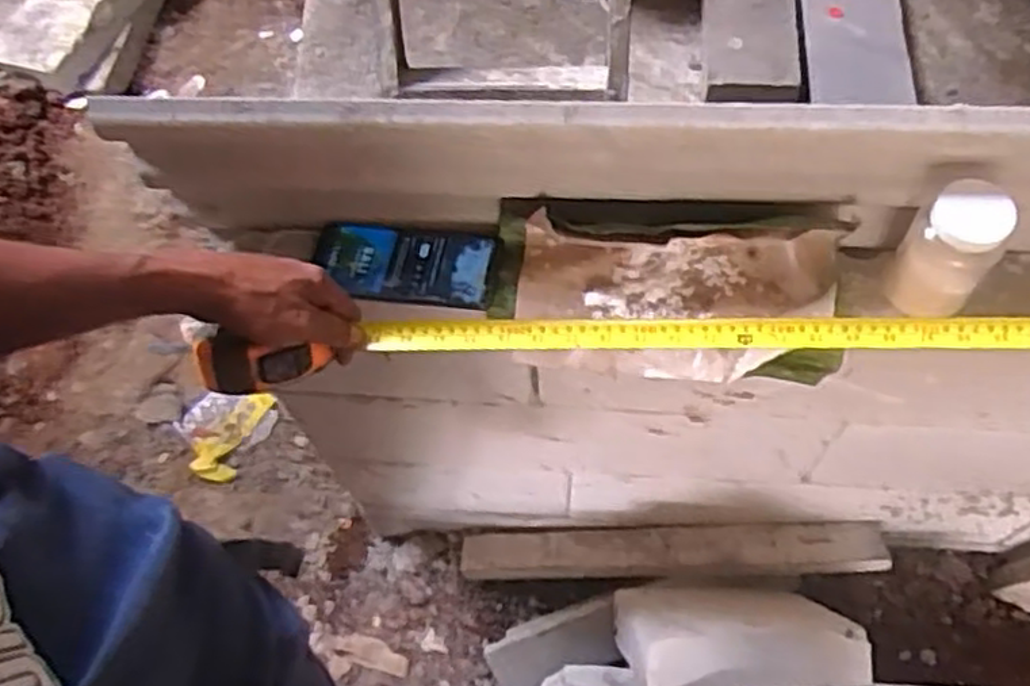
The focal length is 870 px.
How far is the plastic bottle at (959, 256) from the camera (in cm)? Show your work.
Edges: (997, 185), (898, 312)
Physical span ≈ 12.2 cm
Span in the image = √((997 − 898)² + (312 − 185)²) = 161 px
Distance = focal length × physical span ÷ span in the image = 870 × 12.2 ÷ 161 = 65.9 cm
